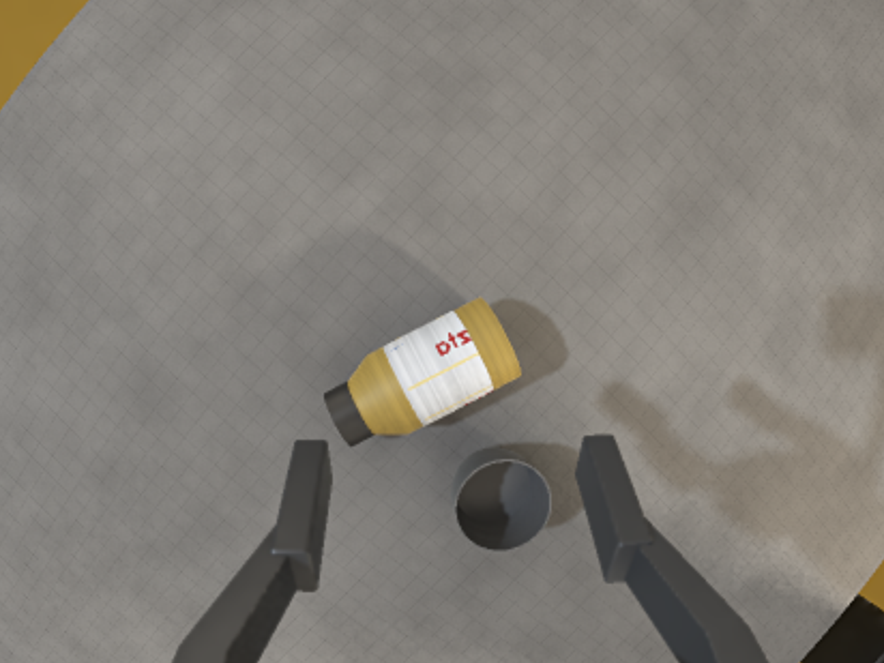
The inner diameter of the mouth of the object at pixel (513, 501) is 4.7 cm.
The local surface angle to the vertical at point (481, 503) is 90°.
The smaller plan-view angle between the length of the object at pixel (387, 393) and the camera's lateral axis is 27°.
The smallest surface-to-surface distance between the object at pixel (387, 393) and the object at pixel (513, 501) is 2.7 cm.
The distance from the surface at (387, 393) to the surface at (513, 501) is 10.3 cm.
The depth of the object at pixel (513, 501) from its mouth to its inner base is 3.2 cm.
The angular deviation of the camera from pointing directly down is 7°.
